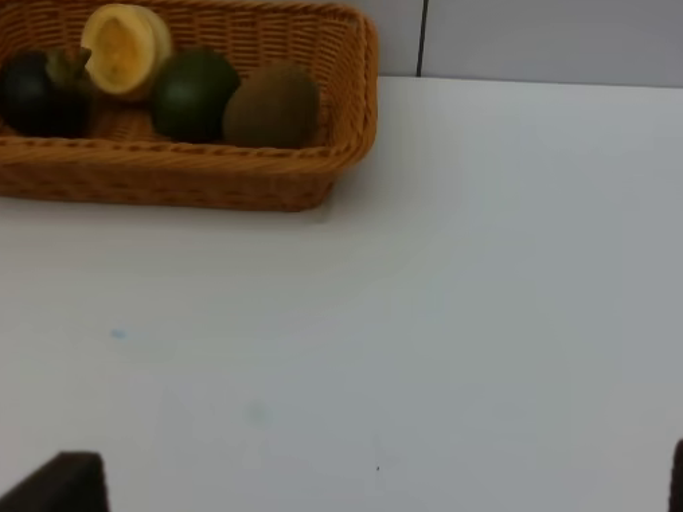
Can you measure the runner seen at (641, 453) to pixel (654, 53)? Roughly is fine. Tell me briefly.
I can't see the runner here.
Does this frame include the light basket?
Yes
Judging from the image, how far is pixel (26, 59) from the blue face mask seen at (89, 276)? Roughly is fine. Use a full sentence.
This image doesn't seem to have a blue face mask in it.
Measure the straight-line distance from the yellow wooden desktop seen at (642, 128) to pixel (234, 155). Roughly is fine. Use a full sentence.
No yellow wooden desktop in view, so I can't say.
